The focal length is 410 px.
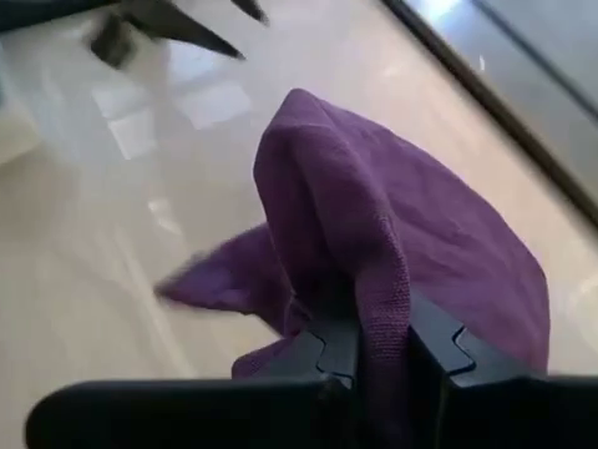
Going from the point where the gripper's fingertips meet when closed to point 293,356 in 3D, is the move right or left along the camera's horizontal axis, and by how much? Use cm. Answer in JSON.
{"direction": "left", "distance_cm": 2.2}

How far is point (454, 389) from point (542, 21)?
2495mm

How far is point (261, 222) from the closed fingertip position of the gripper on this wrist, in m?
0.387

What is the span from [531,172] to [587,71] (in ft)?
5.820

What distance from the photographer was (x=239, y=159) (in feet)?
1.740

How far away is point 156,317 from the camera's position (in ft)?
1.437

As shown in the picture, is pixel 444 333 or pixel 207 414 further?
pixel 444 333

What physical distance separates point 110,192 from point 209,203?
12.1 cm

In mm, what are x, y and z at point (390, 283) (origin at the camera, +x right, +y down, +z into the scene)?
(20, 13, 86)

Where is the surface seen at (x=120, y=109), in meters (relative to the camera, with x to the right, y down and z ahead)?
(-0.240, -0.156, 0.568)

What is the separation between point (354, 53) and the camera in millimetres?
622

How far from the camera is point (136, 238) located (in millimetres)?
480

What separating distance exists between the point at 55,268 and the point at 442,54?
0.604 m

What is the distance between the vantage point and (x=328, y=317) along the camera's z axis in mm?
79

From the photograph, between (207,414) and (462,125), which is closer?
(207,414)

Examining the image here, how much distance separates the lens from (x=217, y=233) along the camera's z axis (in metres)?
0.482

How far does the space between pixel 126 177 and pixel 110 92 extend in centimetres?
14.8

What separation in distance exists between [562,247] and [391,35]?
416 mm

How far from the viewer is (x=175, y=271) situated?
461 mm

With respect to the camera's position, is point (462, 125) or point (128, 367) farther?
point (462, 125)

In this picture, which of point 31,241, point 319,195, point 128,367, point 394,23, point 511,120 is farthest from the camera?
point 394,23

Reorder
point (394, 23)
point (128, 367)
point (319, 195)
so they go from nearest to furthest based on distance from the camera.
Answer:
point (319, 195)
point (128, 367)
point (394, 23)

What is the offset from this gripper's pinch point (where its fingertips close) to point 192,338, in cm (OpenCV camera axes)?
(-13.0, 9.9, 32.0)

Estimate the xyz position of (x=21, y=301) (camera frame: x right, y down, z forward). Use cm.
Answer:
(-28.8, 8.0, 44.8)

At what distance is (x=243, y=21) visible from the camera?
652 mm

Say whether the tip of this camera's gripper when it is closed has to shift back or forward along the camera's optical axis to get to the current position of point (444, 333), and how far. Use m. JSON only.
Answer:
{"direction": "back", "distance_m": 0.038}

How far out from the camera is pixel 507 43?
1.868 m
